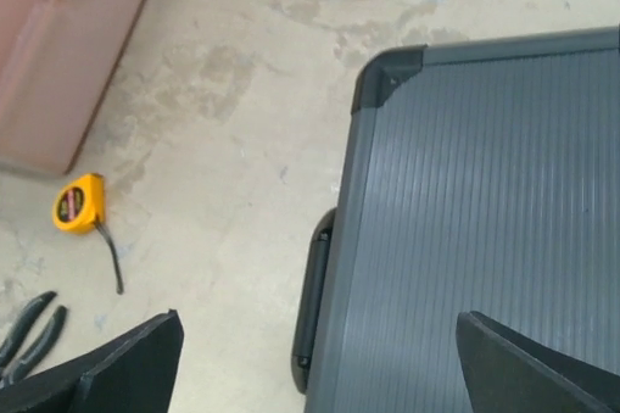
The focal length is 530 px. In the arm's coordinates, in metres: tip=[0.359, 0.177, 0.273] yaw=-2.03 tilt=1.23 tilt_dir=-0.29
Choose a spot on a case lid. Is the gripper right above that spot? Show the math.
Case lid: at (545, 244)
Going straight down, the gripper lands at: (444, 377)
Offset right in the image: about 0.060 m
Offset up in the image: about 0.062 m
Image right, in the arm's axes = (cos(yaw), sin(yaw)) = (cos(-2.03), sin(-2.03)) = (-0.443, -0.896)
Image up, in the arm's axes = (-sin(yaw), cos(yaw)) = (0.896, -0.443)
Move = offset right * image right + offset up * image up = 0.060 * (-0.443, -0.896) + 0.062 * (0.896, -0.443) = (0.029, -0.081) m
Target = tip + move = (0.359, 0.177) + (0.029, -0.081) = (0.388, 0.096) m
Distance to move = sqrt(0.029^2 + (-0.081)^2) = 0.086 m
Lined up (within 0.02 m)? 0.086 >= 0.02, so no
